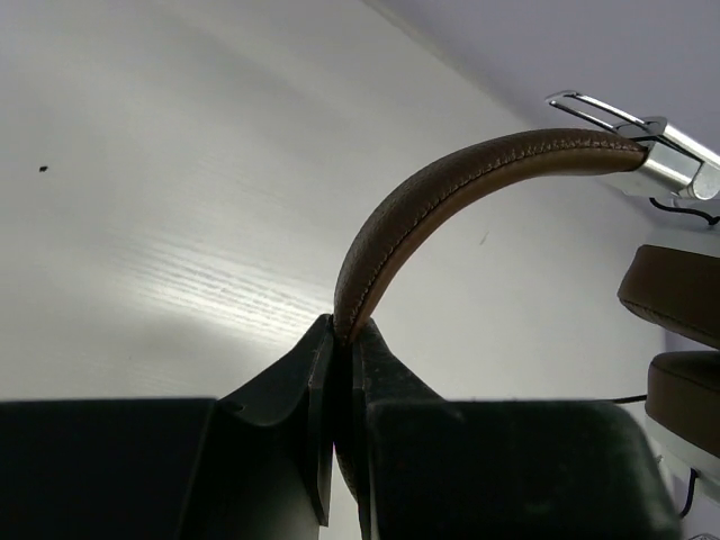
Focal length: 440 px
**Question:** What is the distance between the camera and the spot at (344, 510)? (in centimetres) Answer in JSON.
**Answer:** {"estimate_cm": 33.5}

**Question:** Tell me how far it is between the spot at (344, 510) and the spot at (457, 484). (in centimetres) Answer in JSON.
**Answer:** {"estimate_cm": 34.7}

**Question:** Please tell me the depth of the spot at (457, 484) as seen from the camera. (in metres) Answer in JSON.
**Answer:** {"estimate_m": 0.030}

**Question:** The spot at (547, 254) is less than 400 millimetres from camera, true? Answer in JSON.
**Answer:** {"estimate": false}

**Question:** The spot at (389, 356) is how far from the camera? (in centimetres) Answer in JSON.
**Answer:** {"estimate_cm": 10.4}

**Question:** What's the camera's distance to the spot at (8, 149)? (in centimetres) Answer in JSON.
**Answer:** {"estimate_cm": 25.1}

